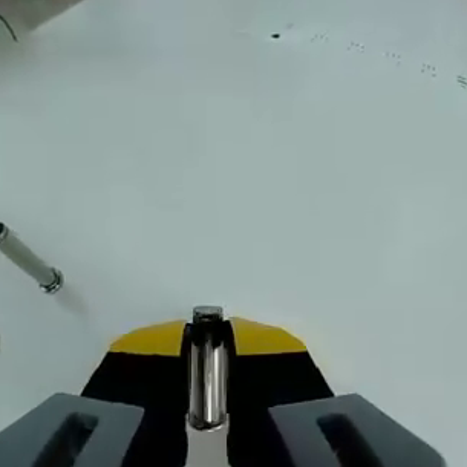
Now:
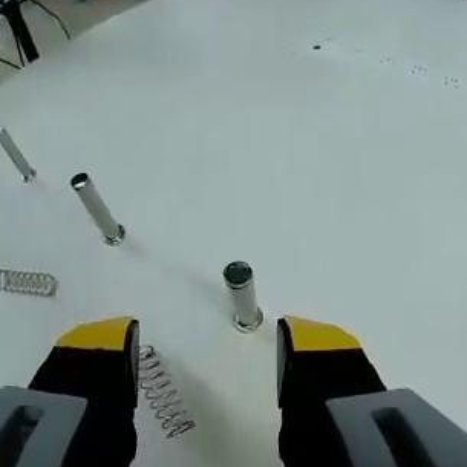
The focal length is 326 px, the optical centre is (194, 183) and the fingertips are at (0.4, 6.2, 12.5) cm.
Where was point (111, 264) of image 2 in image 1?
[49, 316]
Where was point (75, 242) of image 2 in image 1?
[12, 293]
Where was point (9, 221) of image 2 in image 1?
out of view
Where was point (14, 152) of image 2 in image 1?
out of view
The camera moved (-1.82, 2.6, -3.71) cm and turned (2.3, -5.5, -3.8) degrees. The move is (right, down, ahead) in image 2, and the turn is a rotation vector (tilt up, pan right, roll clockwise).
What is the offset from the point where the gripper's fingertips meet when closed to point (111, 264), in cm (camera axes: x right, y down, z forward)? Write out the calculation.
In image 1: (49, 316)
Lens distortion: too large to triangulate
Depth by eye: about 20.6 cm
Right of the camera: about -5.5 cm
Down from the camera: about 5.4 cm
From the fingertips = (right, down, depth) - fingertips = (-5.5, 5.4, 20.6) - (0.4, 6.2, 12.5) = (-5.9, -0.8, 8.1) cm
Between the fingers? no
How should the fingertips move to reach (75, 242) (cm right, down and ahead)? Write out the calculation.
In image 1: (12, 293)
Lens distortion: too large to triangulate
Depth by eye: about 22.4 cm
Right of the camera: about -8.7 cm
Down from the camera: about 4.3 cm
From the fingertips = (right, down, depth) - fingertips = (-8.7, 4.3, 22.4) - (0.4, 6.2, 12.5) = (-9.1, -1.9, 9.9) cm
Between the fingers? no
